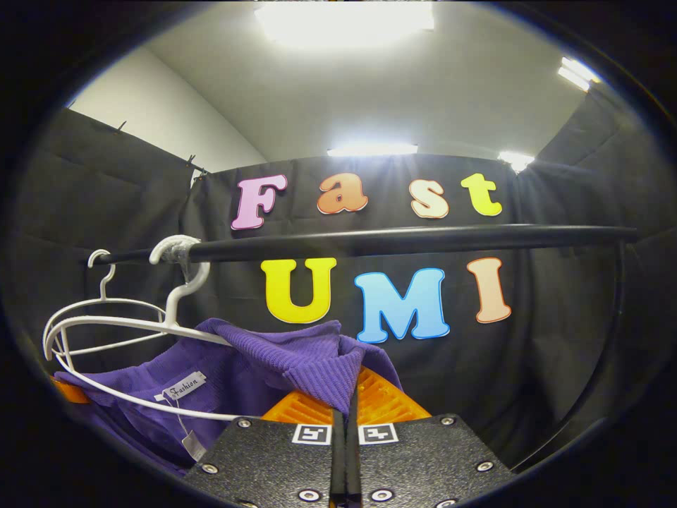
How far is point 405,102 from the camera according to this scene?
1.750 meters

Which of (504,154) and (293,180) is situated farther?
(504,154)

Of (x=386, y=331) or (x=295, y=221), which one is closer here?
(x=386, y=331)

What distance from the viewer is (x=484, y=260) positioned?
2.583 ft

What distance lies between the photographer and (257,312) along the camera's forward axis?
2.838ft

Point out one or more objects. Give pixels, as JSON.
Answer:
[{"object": "sewn label", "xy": [180, 386]}]

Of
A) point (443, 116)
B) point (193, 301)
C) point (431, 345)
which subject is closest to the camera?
point (431, 345)

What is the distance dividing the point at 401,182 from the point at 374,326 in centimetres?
72.4

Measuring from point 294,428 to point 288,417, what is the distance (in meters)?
0.017

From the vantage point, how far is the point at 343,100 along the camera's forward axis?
179.1 cm

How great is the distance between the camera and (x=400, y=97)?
1.681m

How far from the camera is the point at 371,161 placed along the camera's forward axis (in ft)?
3.422

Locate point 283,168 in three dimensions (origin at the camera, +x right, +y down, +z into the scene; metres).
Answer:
(-0.294, -0.514, 1.095)

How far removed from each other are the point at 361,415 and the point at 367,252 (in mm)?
104

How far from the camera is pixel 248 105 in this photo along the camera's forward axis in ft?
5.682

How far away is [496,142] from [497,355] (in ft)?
9.436

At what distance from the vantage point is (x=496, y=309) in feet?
2.340

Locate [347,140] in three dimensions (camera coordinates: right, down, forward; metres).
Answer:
(0.099, -1.589, 2.480)
